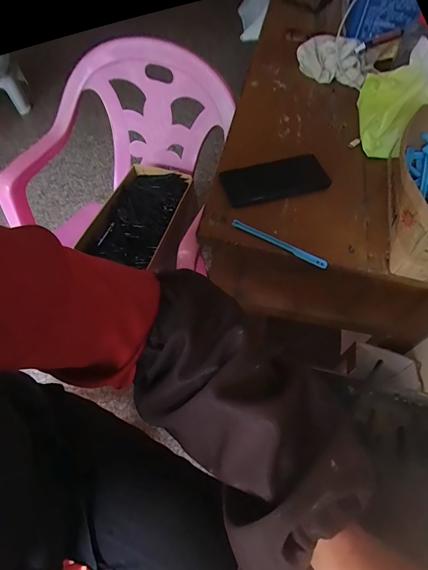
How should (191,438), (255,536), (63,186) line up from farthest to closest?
(63,186) → (191,438) → (255,536)

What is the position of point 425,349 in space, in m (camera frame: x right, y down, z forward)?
(0.368, 0.112, 0.593)

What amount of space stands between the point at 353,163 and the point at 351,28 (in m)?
0.33

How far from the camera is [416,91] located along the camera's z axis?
498 mm

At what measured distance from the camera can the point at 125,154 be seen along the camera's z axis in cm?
84.4

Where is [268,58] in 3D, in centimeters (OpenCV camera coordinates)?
(11.0, -46.2, 69.3)

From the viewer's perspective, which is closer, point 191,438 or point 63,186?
point 191,438

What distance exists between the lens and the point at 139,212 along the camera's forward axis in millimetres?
728

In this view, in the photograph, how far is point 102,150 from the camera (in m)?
1.49

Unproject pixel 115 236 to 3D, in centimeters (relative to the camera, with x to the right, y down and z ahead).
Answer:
(-20.7, -10.2, 72.0)

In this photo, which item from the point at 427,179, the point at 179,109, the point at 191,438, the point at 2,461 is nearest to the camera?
the point at 191,438

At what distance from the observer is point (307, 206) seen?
1.706 ft

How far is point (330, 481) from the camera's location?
7.59 inches

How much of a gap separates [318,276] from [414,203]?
159 millimetres

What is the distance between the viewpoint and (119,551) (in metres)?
0.37

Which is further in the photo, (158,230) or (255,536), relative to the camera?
(158,230)

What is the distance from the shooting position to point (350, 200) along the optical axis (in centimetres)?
52.8

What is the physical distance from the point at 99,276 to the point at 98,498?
0.30 meters

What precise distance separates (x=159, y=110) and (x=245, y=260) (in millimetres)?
511

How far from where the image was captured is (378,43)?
0.67 metres

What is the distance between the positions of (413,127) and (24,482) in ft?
2.25

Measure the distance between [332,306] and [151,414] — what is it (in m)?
0.40
